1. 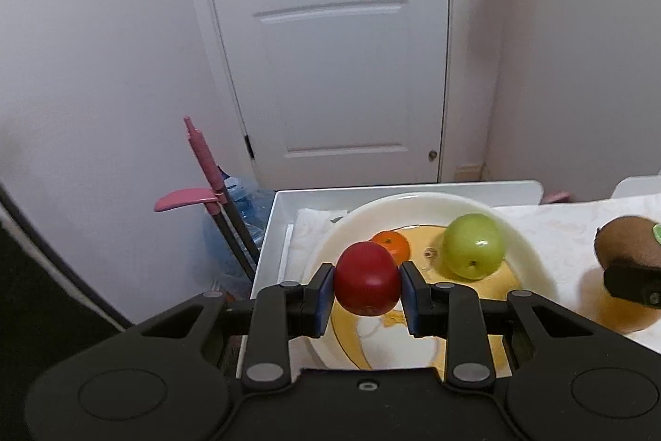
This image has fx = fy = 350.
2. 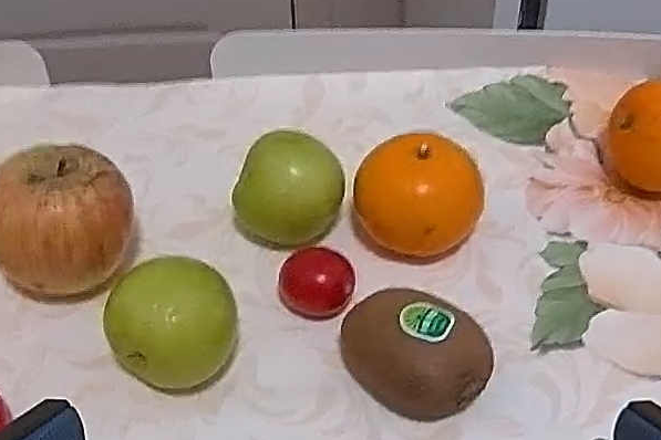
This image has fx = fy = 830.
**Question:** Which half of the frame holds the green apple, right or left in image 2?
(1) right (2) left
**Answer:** (2)

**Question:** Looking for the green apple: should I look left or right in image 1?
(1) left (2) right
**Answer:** (2)

